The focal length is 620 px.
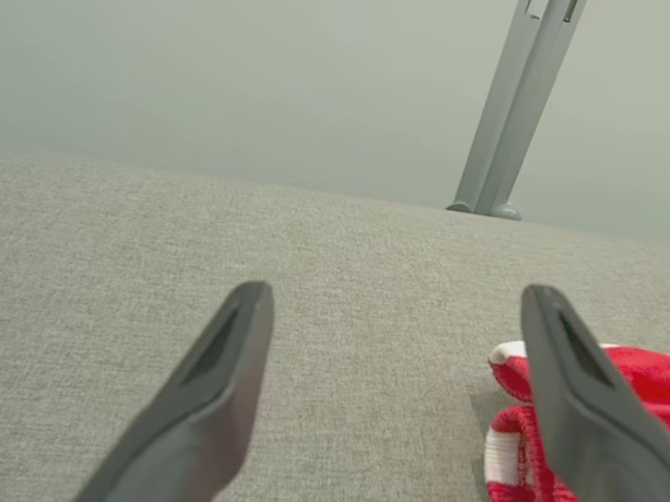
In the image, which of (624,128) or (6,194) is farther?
(624,128)

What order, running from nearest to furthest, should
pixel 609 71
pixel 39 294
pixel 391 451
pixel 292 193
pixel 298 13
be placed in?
pixel 391 451, pixel 39 294, pixel 292 193, pixel 298 13, pixel 609 71

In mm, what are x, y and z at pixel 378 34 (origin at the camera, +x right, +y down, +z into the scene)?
(47, -227, 652)

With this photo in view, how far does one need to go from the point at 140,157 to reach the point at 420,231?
425 mm

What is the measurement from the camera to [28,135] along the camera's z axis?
68.6cm

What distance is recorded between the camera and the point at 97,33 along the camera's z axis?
636 millimetres

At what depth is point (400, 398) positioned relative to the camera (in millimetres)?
256

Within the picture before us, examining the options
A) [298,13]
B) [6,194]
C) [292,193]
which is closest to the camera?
[6,194]

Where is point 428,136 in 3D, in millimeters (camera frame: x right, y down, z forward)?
(109, -133, 713)

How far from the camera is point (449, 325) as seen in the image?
1.005 ft

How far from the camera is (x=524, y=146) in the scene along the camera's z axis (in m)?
0.731

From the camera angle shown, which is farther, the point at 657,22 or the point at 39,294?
the point at 657,22

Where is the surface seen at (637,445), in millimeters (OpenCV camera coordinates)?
(37, 24, 73)

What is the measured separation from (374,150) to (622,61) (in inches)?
11.68

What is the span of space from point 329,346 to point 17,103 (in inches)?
21.72

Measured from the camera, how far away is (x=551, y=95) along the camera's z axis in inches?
27.69

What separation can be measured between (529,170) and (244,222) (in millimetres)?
492

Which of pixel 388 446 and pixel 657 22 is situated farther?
pixel 657 22

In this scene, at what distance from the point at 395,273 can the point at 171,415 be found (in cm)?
26.8

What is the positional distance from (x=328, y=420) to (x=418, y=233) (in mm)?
178

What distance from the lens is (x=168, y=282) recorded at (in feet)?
0.967

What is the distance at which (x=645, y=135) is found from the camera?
733 millimetres

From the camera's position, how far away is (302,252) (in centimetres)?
34.0
